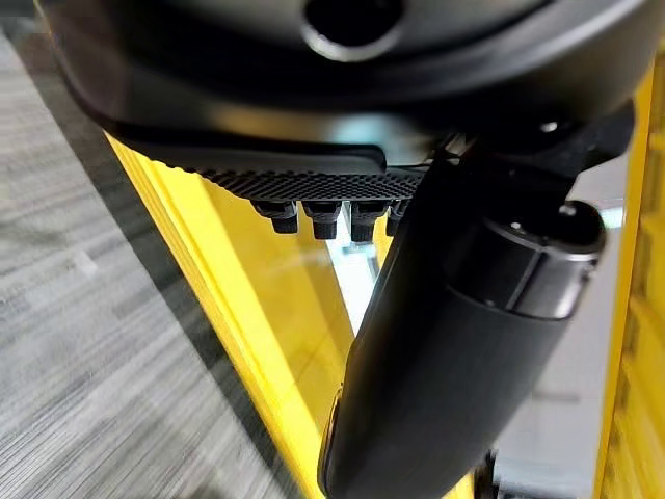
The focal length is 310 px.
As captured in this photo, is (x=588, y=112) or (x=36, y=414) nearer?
(x=588, y=112)

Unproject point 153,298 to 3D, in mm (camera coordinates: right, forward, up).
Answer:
(-406, 660, -77)

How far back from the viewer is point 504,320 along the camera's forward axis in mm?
65

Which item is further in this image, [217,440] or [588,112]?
[217,440]

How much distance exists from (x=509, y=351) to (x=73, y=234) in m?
0.695

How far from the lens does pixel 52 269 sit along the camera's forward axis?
0.512 m

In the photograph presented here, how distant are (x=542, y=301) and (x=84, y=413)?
73.8 cm

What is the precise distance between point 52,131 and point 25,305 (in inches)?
11.15

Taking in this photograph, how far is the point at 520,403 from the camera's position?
75 mm

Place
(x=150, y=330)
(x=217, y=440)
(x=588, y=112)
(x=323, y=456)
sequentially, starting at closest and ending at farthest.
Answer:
(x=588, y=112) → (x=323, y=456) → (x=150, y=330) → (x=217, y=440)

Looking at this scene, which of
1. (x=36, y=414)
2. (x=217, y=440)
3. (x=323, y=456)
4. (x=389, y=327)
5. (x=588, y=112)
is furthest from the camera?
(x=217, y=440)

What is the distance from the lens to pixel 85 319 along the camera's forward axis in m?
0.552

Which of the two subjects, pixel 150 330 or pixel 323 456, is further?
pixel 150 330

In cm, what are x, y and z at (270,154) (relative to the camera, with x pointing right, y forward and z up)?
(-1.6, 6.5, 2.2)

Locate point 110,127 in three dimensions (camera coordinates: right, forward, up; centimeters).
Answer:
(-4.6, 6.1, 2.6)

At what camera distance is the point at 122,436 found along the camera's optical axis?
597 millimetres

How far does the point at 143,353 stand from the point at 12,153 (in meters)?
0.401

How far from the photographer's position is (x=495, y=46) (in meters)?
0.047

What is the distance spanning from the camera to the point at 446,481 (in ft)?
0.271

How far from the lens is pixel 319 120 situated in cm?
5.7

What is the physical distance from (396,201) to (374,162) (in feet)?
0.166

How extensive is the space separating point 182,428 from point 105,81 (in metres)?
0.845

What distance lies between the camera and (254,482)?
36.16 inches
